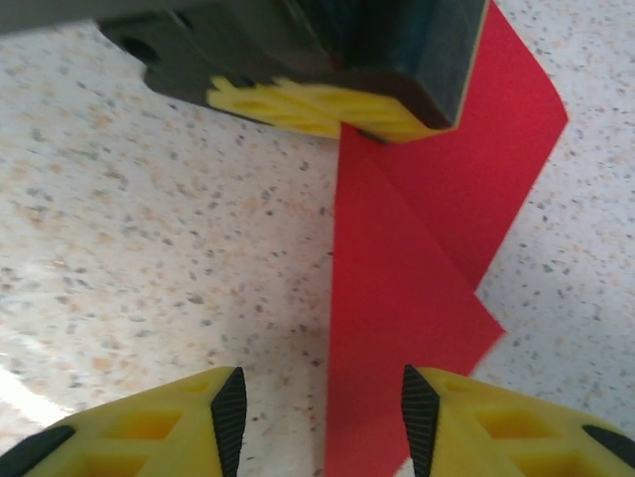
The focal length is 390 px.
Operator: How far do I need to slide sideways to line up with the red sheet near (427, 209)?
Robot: Roughly 4.0 cm right.
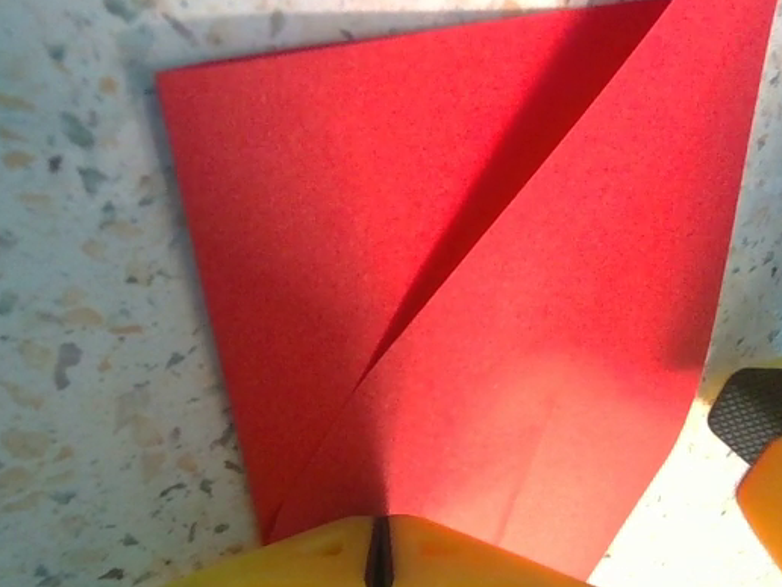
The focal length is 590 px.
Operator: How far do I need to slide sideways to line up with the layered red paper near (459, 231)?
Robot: Roughly 1.0 cm right.
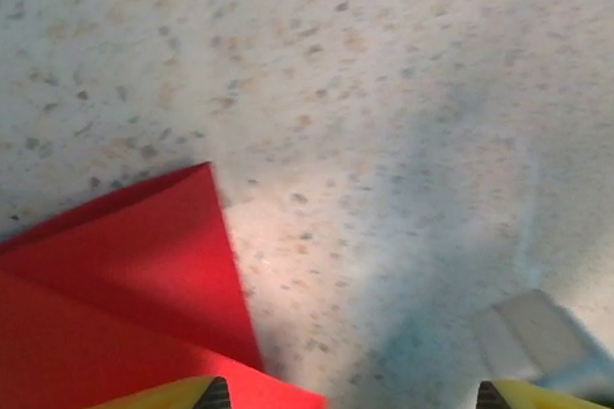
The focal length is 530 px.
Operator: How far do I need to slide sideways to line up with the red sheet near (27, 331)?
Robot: Roughly 5.8 cm left.
